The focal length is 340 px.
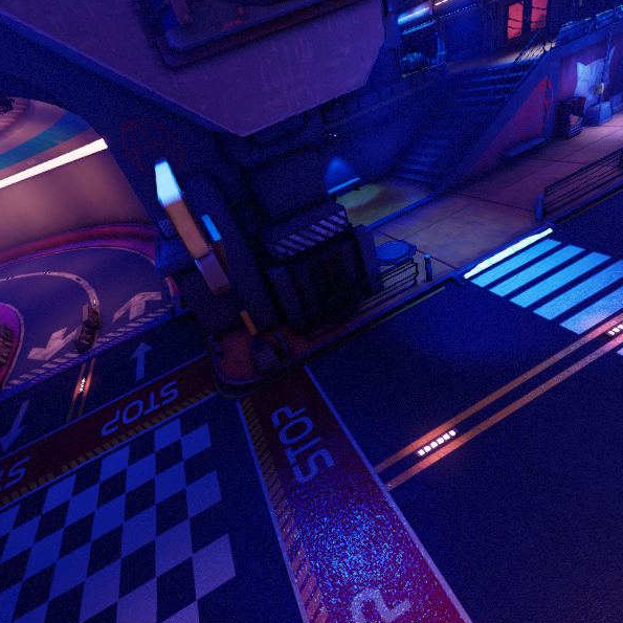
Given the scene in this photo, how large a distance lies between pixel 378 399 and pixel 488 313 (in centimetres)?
480

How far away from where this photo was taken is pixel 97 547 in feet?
28.7

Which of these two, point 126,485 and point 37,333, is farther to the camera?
point 37,333

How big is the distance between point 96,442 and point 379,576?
10378 millimetres

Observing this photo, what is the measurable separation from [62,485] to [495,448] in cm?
1289

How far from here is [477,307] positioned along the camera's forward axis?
11.5 meters

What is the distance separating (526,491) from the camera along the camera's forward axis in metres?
7.03

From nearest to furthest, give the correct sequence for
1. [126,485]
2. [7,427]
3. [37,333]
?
[126,485] < [7,427] < [37,333]

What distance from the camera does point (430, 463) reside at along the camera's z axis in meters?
8.00

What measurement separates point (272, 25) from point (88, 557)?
42.0 feet

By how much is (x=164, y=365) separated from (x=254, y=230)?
698 cm

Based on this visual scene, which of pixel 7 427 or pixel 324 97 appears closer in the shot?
pixel 324 97

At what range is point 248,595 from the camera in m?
6.99

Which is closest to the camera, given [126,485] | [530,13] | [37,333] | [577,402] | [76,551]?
[577,402]

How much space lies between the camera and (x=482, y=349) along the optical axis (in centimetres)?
1013

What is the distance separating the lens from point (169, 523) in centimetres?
869

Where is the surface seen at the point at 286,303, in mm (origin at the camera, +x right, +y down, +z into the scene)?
(-915, -308, 12002)

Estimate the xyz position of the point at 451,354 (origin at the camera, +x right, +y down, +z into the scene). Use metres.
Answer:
(4.25, 1.30, 10.30)

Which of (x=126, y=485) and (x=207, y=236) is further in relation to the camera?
(x=126, y=485)

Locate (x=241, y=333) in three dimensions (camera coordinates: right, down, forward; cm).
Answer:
(-298, 92, 1410)

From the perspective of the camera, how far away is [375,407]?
961cm

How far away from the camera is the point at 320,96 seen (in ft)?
24.4

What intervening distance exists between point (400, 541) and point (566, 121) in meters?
23.4
